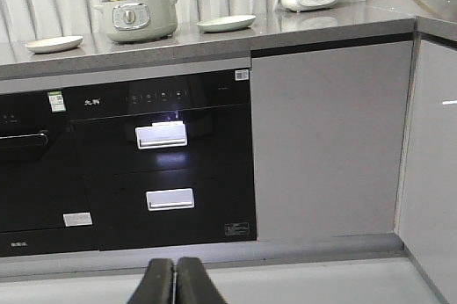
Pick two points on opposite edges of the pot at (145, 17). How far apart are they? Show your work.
Real size ≈ 22.9 cm
Edge pixels: (105, 23), (175, 13)
Size in the image = √((175 - 105)² + (23 - 13)²) = 71 px
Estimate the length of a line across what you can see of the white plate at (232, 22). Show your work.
Real size ≈ 17.0 cm
Edge pixels: (200, 27), (253, 20)
Size in the image = √((253 - 200)² + (27 - 20)²) = 53 px
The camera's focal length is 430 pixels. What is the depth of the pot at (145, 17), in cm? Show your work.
Distance from the camera = focal length × real size / size in the image = 430 × 22.9 / 71 = 138.7 cm
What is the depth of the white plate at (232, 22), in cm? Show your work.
Distance from the camera = focal length × real size / size in the image = 430 × 17.0 / 53 = 137.9 cm
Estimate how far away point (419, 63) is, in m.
1.21
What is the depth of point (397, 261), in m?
1.53
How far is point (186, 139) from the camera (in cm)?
141.5
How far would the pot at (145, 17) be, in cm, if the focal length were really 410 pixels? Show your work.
Distance from the camera = focal length × real size / size in the image = 410 × 22.9 / 71 = 132.2 cm
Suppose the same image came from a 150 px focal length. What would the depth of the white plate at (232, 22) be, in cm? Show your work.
Distance from the camera = focal length × real size / size in the image = 150 × 17.0 / 53 = 48.1 cm
